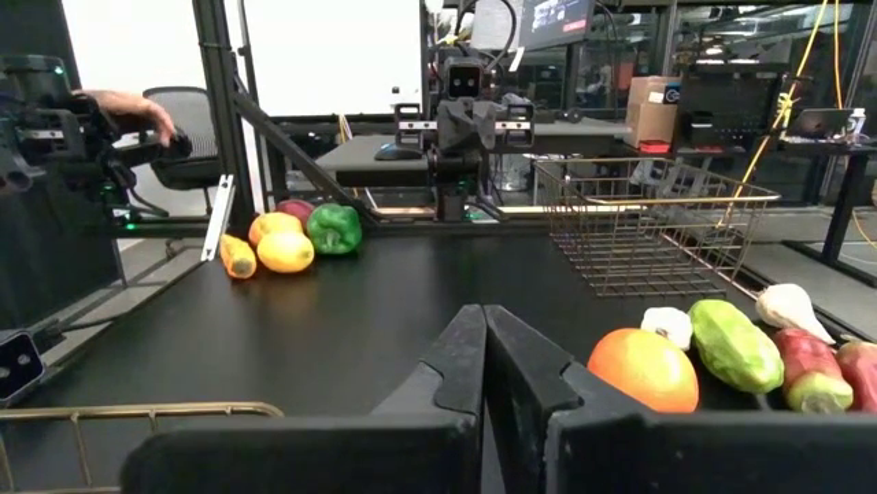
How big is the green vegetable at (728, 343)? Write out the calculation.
Actual size ≈ 10.1 cm
Edges: (690, 308), (774, 387)
Size in the image = √((774 − 690)² + (387 − 308)²) = 115 px
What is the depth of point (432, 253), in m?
0.677
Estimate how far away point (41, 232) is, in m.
2.383
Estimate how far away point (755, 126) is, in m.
2.306
